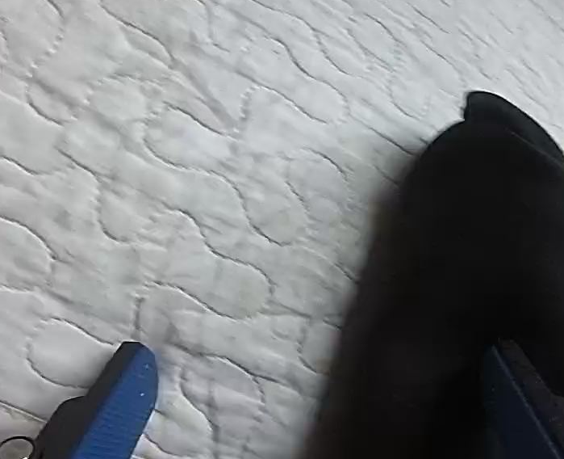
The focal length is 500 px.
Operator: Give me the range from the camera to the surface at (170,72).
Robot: 14.0 cm
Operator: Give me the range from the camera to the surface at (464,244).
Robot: 12.9 cm
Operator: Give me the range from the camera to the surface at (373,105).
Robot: 16.5 cm
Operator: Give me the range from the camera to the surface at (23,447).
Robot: 7.5 cm
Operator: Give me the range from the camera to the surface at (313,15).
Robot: 16.0 cm
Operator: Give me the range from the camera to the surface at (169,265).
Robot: 13.2 cm
